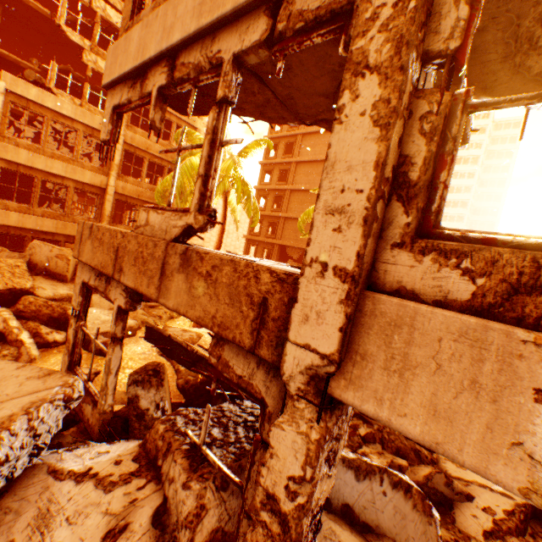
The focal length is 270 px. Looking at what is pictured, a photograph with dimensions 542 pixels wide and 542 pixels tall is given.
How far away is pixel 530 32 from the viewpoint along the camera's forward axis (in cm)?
239

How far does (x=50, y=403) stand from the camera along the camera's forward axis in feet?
9.78

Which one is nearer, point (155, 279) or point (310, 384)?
point (310, 384)

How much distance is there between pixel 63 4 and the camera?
13.0 m

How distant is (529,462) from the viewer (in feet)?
3.68

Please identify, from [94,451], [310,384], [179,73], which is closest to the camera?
[310,384]

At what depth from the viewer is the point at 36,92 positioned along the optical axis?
1284cm

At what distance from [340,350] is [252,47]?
110 inches

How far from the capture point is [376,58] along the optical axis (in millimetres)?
1604

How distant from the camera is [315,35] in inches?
85.8

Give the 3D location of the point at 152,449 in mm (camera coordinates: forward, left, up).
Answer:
(3006, 1310, -1977)

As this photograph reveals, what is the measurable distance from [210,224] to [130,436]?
3588 millimetres

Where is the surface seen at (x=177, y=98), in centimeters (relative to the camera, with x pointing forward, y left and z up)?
(512, 177, 325)

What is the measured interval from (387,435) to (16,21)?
95.5 feet

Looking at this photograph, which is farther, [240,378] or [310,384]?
[240,378]

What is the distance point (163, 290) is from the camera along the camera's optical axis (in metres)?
2.95

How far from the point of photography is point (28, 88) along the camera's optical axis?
41.3ft

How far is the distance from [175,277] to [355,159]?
2.05m

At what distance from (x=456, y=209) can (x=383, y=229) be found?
67.4 metres

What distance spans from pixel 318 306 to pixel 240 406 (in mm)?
2427

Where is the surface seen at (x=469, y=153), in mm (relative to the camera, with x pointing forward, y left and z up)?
(55438, -40625, 23994)

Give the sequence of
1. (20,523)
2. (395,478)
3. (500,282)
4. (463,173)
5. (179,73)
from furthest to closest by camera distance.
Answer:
1. (463,173)
2. (395,478)
3. (179,73)
4. (20,523)
5. (500,282)

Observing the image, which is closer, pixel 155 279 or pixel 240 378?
pixel 240 378
